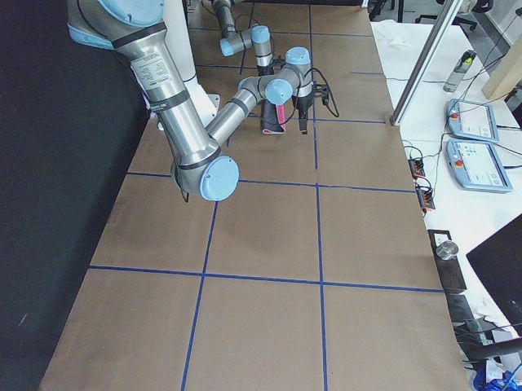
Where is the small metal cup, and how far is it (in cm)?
(444, 250), 108.3 cm
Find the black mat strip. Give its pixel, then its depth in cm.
(453, 279), 105.2 cm
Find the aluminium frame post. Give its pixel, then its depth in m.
(424, 72), 1.185 m
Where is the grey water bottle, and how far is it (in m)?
(463, 64), 1.650 m
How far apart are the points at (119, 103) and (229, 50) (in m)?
0.551
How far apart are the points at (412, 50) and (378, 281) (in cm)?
170.7
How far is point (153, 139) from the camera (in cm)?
138.4
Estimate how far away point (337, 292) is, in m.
0.987
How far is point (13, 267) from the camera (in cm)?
81.5
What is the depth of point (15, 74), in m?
0.754
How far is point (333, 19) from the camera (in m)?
2.047
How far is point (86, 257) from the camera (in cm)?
117.0
